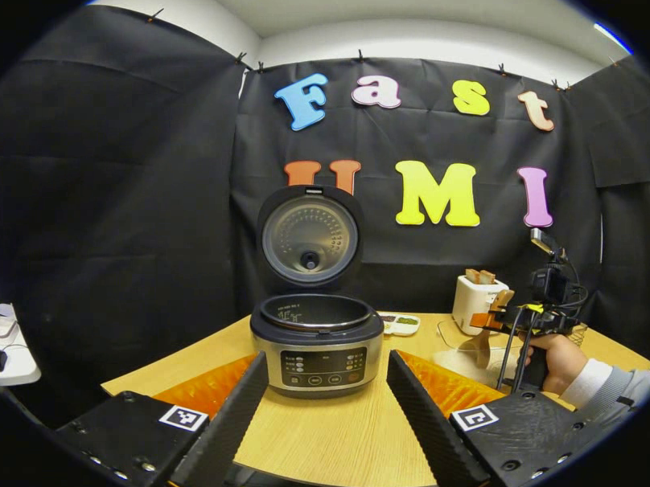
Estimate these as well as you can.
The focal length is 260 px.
1. Let me check the distance from the surface at x=468, y=123 to the surface at x=368, y=291.
96.2 centimeters.
2. Work out how far the surface at x=468, y=123 is from the camera's viewpoint.
91.2 centimeters.
3. If you stretched a string from the surface at x=425, y=157 straight to the surface at x=302, y=307, how long would it be?
85.2 centimeters.
4. Depth estimate for the surface at x=387, y=310, please.
94.1 centimeters.
5. How far does the camera sit from the surface at x=368, y=291?
95.9 centimeters.
